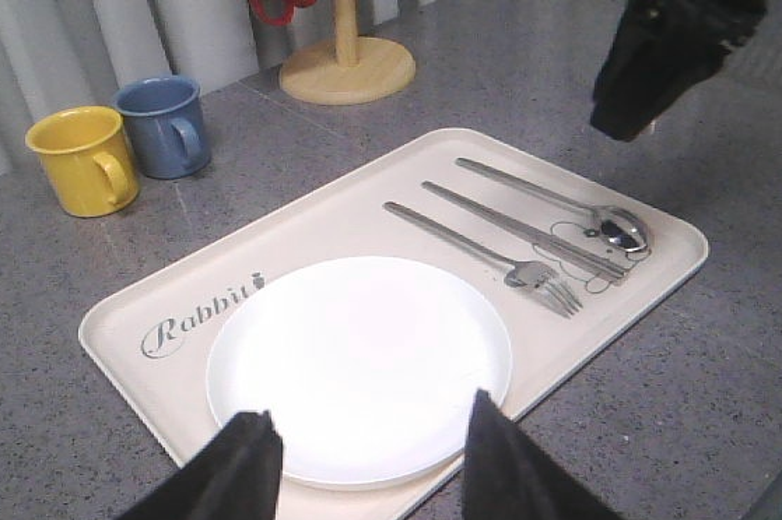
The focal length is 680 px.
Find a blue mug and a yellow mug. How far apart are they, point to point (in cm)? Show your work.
Blue mug: pixel (161, 111), depth ~ 57.2 cm
Yellow mug: pixel (80, 146), depth ~ 58.8 cm
Offset in the image plane ~ 7.8 cm
Depth offset = 58.8 - 57.2 = 1.6 cm
Distance = sqrt(offset in the image plane**2 + depth offset**2) = sqrt(7.8**2 + 1.6**2) = 8.0 cm
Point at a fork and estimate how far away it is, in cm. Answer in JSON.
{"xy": [536, 278], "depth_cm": 47.9}
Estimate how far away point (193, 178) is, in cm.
61.9
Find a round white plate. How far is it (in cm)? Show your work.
Pixel: (365, 352)
Edges: (207, 373), (509, 373)
Span in the image = 509 - 207 = 302 px
True span ~ 17.8 cm
Distance = focal length * true span / span in the image = 680 * 17.8 / 302 = 40.1 cm
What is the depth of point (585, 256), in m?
0.49
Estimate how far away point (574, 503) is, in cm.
8.8
